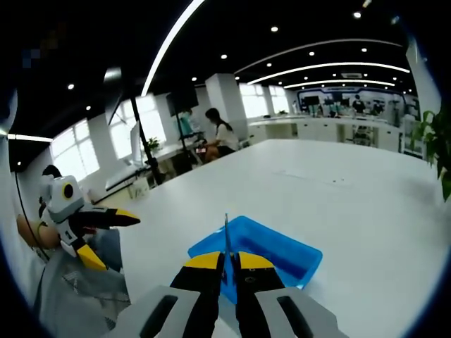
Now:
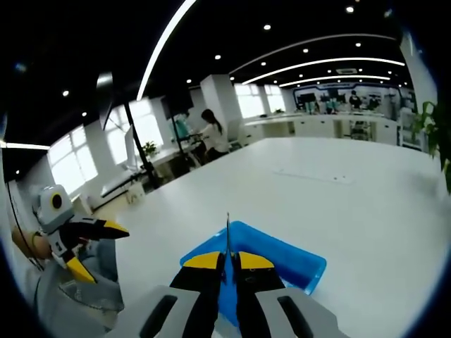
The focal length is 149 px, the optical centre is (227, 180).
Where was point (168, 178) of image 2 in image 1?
[170, 174]
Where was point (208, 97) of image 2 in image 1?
[212, 96]
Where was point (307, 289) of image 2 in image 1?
[303, 279]
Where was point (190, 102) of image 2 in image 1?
[195, 100]
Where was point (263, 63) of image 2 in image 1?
[269, 64]
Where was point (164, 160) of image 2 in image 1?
[167, 156]
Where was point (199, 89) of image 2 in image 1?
[204, 87]
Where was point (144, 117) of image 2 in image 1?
[149, 113]
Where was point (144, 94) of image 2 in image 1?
[149, 90]
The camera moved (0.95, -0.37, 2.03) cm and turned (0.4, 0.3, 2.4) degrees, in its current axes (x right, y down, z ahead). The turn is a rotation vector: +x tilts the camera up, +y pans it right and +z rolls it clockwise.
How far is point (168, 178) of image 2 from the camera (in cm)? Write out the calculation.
Match in image 1: (170, 174)
Lens distortion: small
Without the rotation = (170, 174) rotated by (-0.4, -0.3, -2.4) degrees = (169, 177)
Disparity in x = 169 - 168 = 1 px, too small to triangulate
Estimated depth ~ 285.8 cm
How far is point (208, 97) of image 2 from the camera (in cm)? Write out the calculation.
Match in image 1: (212, 96)
Lens distortion: too large to triangulate
Estimated depth ~ 386.3 cm
